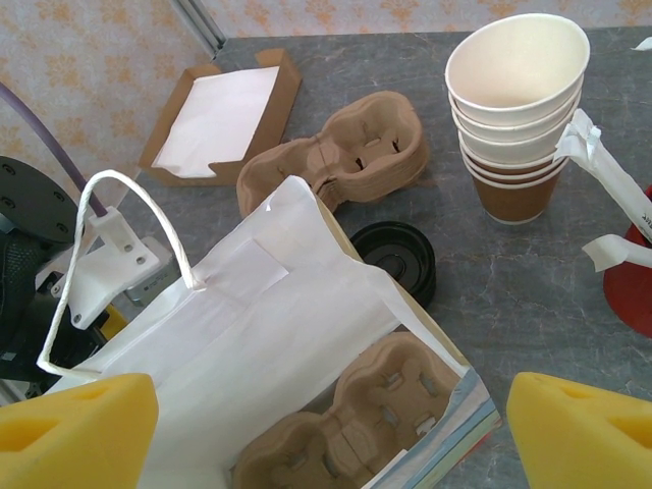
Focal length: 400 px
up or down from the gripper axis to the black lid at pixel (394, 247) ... Down.
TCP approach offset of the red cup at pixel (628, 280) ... 0.180 meters.
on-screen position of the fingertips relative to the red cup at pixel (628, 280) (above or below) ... Below.
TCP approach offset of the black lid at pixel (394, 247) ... 0.290 meters.
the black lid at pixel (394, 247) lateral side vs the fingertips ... Right.
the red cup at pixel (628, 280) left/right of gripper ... Right.
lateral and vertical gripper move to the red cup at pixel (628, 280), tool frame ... 0.219 meters to the right; 0.081 meters down.
